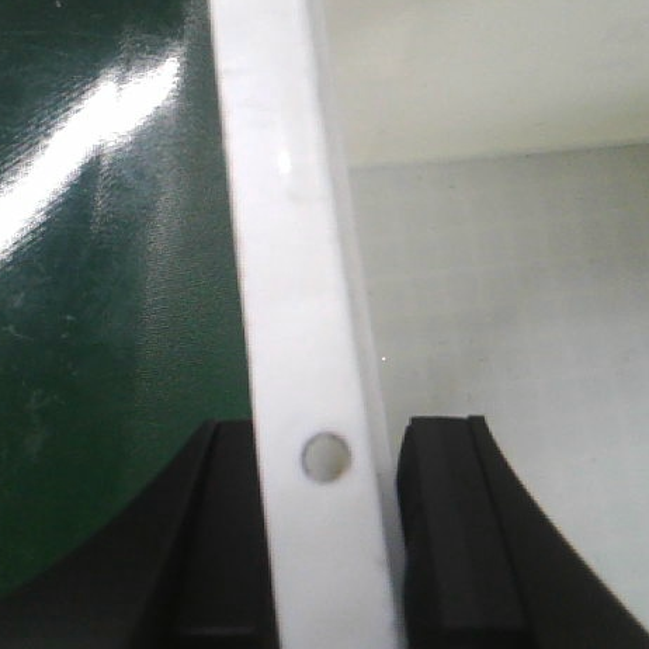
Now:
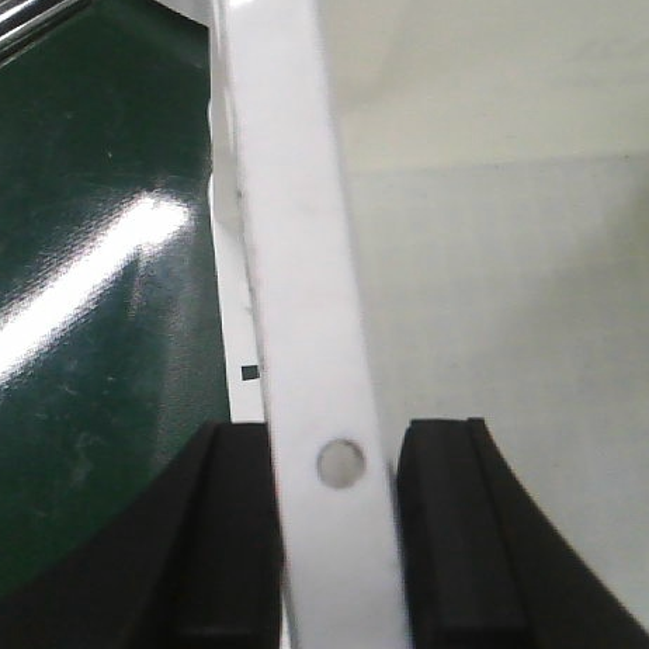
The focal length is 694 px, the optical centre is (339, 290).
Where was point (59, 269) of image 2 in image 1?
out of view
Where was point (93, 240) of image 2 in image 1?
[39, 127]
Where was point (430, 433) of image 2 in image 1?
on the gripper
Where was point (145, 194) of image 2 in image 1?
[107, 61]
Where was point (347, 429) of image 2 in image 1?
moved
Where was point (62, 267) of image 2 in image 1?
out of view
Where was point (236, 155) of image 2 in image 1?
moved
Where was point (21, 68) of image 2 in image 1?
out of view
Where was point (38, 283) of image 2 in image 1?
out of view
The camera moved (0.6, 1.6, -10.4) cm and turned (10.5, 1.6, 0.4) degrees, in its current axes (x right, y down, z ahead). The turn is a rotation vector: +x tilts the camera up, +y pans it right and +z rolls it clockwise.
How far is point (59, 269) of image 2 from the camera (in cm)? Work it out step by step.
Same point in image 1: out of view, so can't triangulate
Estimated depth ≈ 41.1 cm
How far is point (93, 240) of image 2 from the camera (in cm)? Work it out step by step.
Same point in image 1: (39, 127)
Lens distortion: small
Corrected for the turn = (39, 127) rotated by (-10.5, -1.6, -0.4) degrees = (23, 258)
Disparity in x = 23 − 93 = -70 px
Pixels from centre = 23 − 339 = -316 px
Depth = (focal length × move right − pixels from centre × move ahead) ÷ disparity = (694 × 0.6 − (-316) × (-10.4)) ÷ (-70) = (416.4 − 3286.4) ÷ (-70) = -2870 ÷ (-70) = 41.0 cm
